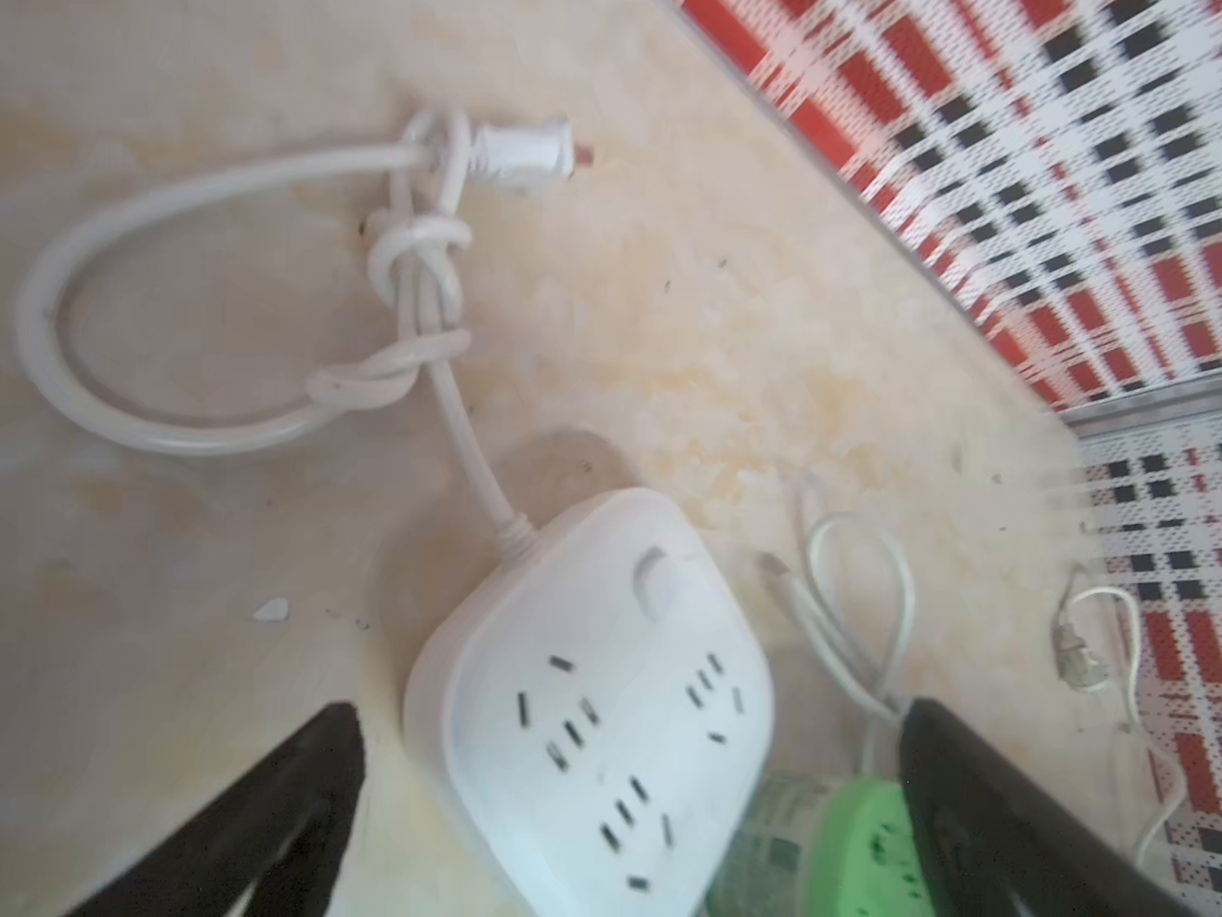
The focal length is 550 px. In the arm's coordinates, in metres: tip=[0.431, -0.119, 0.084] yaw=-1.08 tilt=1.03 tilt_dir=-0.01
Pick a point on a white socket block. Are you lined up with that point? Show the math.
White socket block: pixel (589, 686)
Where the gripper would land if it went straight down: (494, 719)
Gap right in the picture ≈ 0.027 m
Gap up in the picture ≈ 0.005 m
Picture right, in the arm's axes = (cos(yaw), sin(yaw)) = (cos(-1.08), sin(-1.08)) = (0.471, -0.882)
Picture up, in the arm's axes = (-sin(yaw), cos(yaw)) = (0.882, 0.471)
Move = gap right · picture right + gap up · picture up = 0.027 · (0.471, -0.882) + 0.005 · (0.882, 0.471) = (0.017, -0.021) m
Target = tip + move = (0.431, -0.119) + (0.017, -0.021) = (0.448, -0.140) m
Length of the move = √(0.017² + (-0.021)²) = 0.027 m
Lined up (within 0.02 m)? 0.027 ≥ 0.02, so no
